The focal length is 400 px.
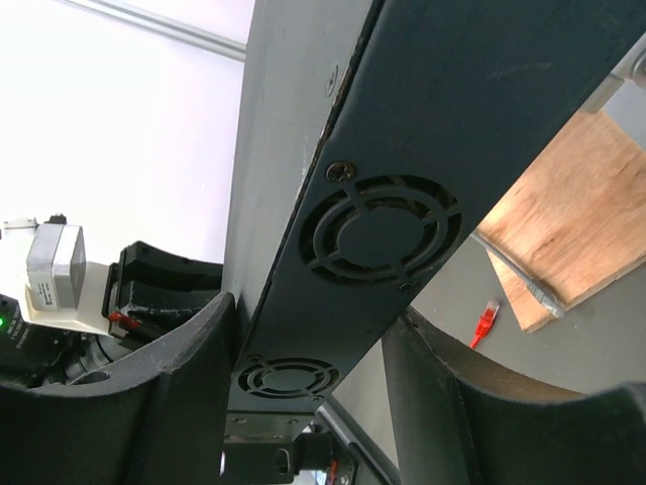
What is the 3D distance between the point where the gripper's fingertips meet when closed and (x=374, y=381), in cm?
53.7

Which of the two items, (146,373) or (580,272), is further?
(580,272)

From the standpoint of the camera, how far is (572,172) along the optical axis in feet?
1.187

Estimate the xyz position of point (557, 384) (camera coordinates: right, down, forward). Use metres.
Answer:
(0.210, 0.124, 0.350)

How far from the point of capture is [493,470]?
6.0cm

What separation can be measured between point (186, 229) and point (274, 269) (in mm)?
877

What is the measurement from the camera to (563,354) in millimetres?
350

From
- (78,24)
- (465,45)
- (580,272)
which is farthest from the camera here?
(78,24)

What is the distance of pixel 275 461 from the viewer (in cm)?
19.1

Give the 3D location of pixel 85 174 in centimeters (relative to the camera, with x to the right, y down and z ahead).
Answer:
(-50.9, -15.3, 84.0)

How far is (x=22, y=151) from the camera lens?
0.800 meters

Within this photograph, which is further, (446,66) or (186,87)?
(186,87)

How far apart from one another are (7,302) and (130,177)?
26.13 inches

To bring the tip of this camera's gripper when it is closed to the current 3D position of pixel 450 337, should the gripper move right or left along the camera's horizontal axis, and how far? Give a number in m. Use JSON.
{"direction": "right", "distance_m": 0.036}

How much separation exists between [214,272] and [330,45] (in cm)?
26.2

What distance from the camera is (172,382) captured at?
73mm

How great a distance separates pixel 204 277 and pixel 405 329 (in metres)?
0.229

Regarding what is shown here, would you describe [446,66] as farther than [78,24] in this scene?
No

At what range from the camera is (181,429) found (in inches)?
3.08

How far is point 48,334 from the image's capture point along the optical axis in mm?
283

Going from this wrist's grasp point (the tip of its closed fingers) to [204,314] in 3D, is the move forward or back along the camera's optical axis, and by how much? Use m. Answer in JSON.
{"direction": "back", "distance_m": 0.034}

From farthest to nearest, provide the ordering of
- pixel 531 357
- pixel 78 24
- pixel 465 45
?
pixel 78 24 → pixel 531 357 → pixel 465 45

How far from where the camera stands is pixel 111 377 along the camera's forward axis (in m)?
0.072

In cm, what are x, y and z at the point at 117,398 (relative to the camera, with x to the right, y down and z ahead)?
(-2.9, 2.1, 5.5)

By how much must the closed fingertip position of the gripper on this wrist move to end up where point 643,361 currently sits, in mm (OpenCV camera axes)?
(243, 66, 142)

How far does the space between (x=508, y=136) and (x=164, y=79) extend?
96.3cm

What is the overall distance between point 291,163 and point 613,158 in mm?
352
